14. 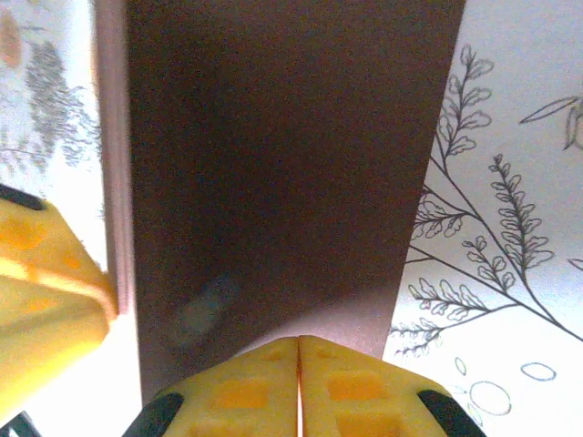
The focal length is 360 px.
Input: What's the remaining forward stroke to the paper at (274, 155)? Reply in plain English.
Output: I'd say 1.9 cm.
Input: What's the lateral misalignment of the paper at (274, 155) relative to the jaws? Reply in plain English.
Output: Best guess: 0.6 cm left.
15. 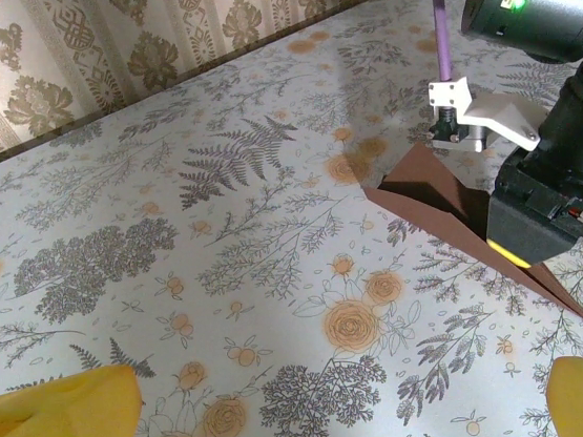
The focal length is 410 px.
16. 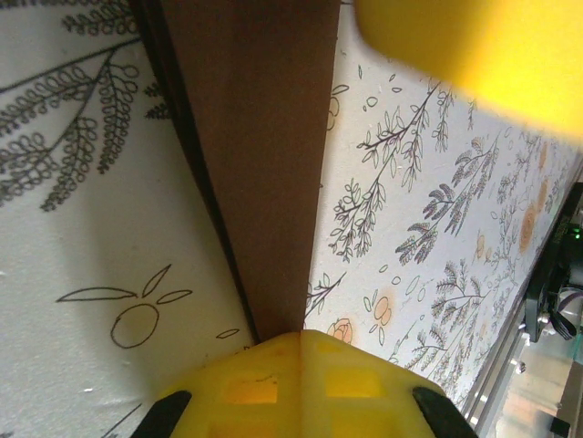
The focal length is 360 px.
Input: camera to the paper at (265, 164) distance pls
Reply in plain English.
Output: Somewhere near 7.6 cm.
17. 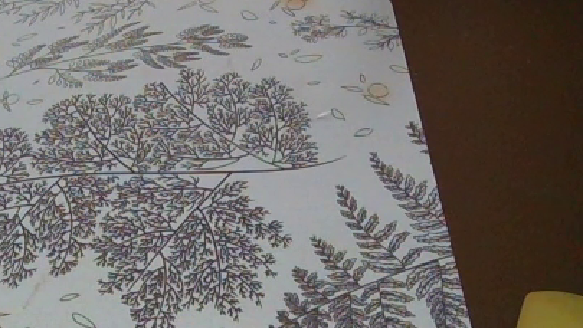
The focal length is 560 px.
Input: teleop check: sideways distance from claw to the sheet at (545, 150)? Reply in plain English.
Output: About 10.5 cm right.
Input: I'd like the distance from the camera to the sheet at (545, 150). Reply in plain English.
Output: Maybe 18.7 cm.
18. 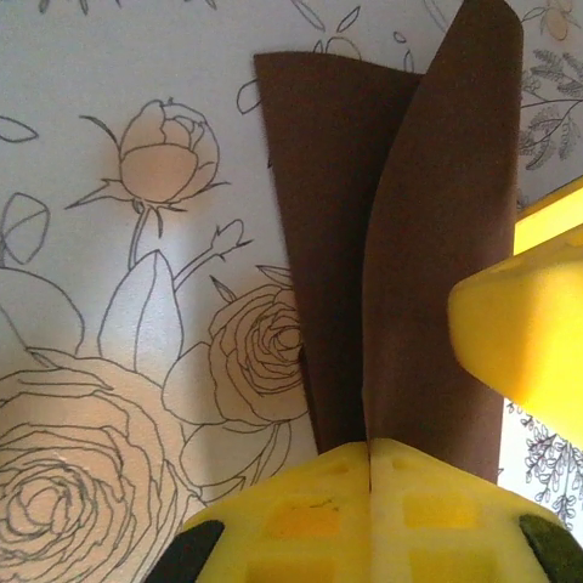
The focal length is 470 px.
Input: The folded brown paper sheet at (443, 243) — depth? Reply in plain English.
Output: Close to 11.0 cm.
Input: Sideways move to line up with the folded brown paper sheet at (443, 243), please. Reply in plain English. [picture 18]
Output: 1.7 cm right, approximately.
